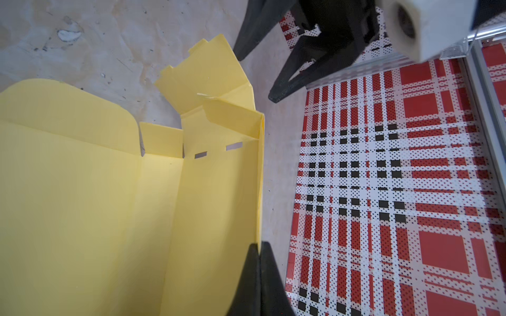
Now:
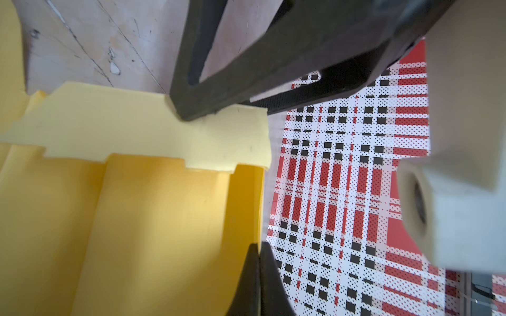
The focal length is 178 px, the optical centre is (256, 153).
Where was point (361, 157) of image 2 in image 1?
[381, 214]
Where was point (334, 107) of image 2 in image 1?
[345, 161]
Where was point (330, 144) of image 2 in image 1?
[345, 199]
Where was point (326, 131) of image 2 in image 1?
[339, 186]
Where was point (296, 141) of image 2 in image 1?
[311, 197]
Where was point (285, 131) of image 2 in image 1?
[298, 187]
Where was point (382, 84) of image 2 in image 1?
[391, 137]
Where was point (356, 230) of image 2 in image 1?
[387, 305]
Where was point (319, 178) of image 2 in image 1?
[337, 237]
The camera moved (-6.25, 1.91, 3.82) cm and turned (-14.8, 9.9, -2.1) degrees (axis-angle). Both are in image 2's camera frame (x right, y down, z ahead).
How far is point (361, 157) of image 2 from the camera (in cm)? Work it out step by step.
Same point in image 1: (381, 214)
Lens distortion: small
Without the rotation = (381, 214) rotated by (14.8, -9.9, 2.1) degrees = (334, 166)
Shift in x = 334 - 361 = -27 px
Pixels from centre = 334 - 256 = 78 px
Depth = (focal length * move right - pixels from centre * move ahead) / shift = (178 * (-6.25) - 78 * 3.82) / (-27) = (-1112.5 - 297.96) / (-27) = -1410.46 / (-27) = 52.2 cm
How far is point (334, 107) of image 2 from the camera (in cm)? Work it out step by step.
Same point in image 1: (345, 161)
Lens distortion: small
Without the rotation = (345, 161) rotated by (14.8, -9.9, 2.1) degrees = (311, 118)
Shift in x = 311 - 334 = -23 px
Pixels from centre = 311 - 256 = 55 px
Depth = (focal length * move right - pixels from centre * move ahead) / shift = (178 * (-6.25) - 55 * 3.82) / (-23) = (-1112.5 - 210.1) / (-23) = -1322.6 / (-23) = 57.5 cm
